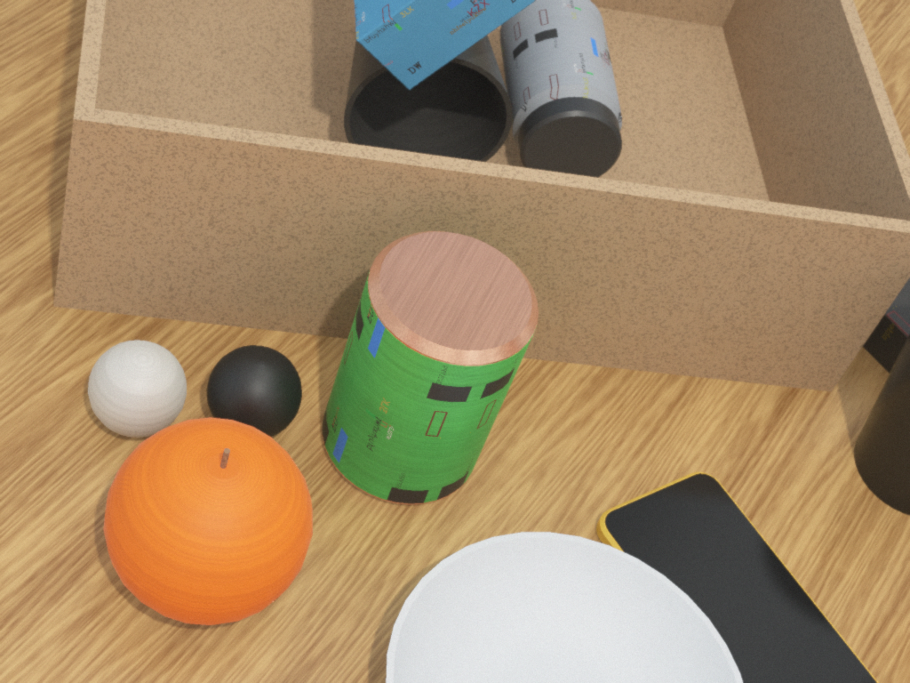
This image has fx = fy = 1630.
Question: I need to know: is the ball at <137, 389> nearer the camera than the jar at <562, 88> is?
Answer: Yes

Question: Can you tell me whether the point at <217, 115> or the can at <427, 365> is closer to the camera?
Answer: can at <427, 365>

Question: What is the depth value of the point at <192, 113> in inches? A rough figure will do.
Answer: 34

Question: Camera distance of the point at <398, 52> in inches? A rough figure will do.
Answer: 31

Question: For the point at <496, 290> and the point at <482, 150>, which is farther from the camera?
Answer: point at <482, 150>

